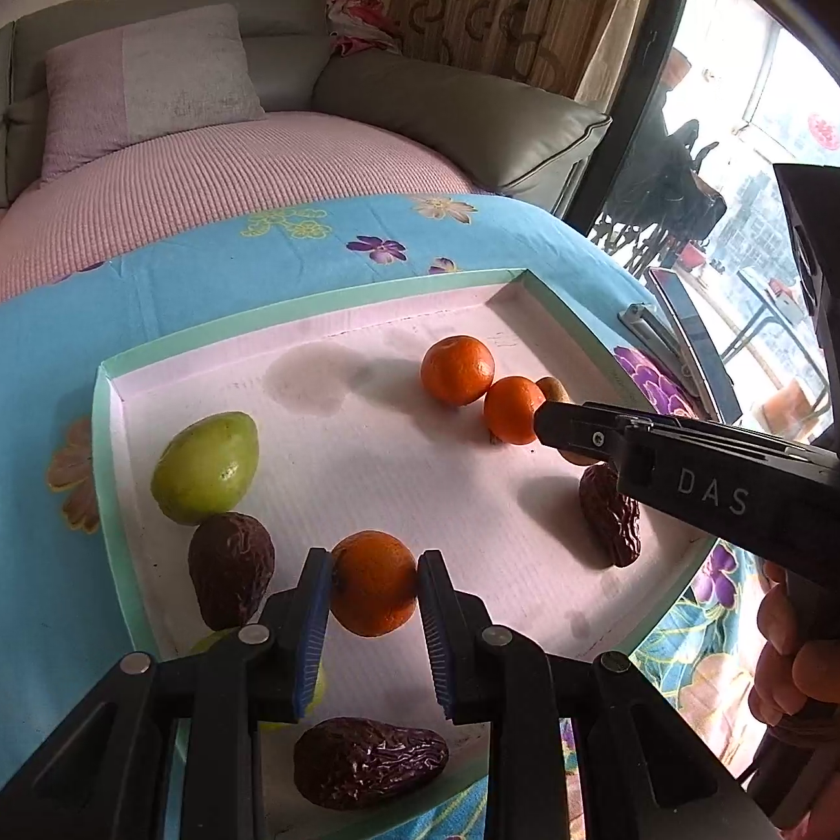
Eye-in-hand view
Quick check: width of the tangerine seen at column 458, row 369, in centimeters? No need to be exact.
It's about 4 centimeters across.
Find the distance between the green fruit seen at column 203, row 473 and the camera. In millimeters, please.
Looks like 137 millimeters.
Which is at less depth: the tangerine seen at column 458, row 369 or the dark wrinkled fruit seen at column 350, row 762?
The dark wrinkled fruit is closer to the camera.
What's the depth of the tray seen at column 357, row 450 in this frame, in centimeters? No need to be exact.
Estimated at 19 centimeters.
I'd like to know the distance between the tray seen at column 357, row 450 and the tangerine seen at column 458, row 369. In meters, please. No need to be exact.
They're about 0.06 meters apart.
